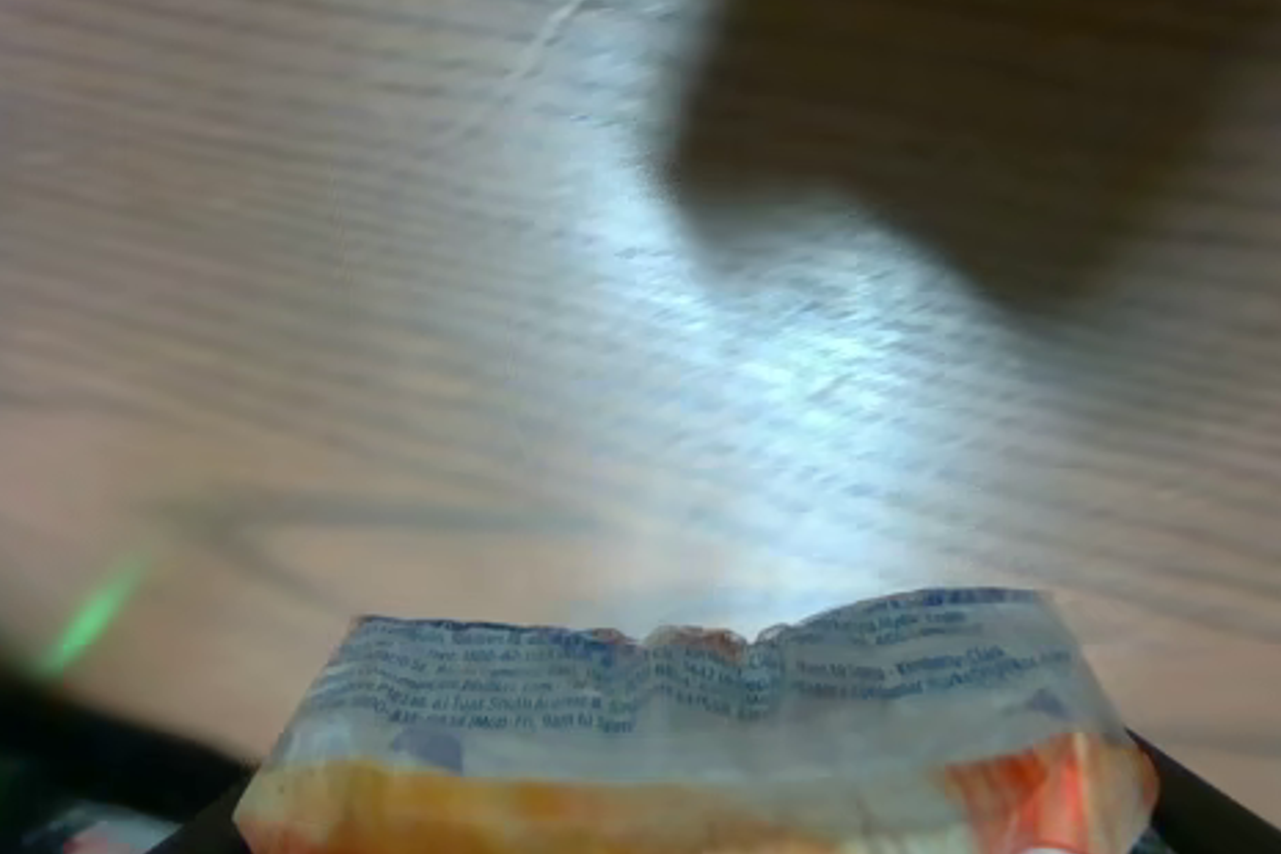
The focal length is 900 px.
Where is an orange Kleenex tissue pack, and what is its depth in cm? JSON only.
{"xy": [866, 769], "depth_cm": 6.3}
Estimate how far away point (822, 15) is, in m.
0.097
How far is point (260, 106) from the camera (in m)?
0.125
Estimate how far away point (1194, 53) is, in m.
0.090
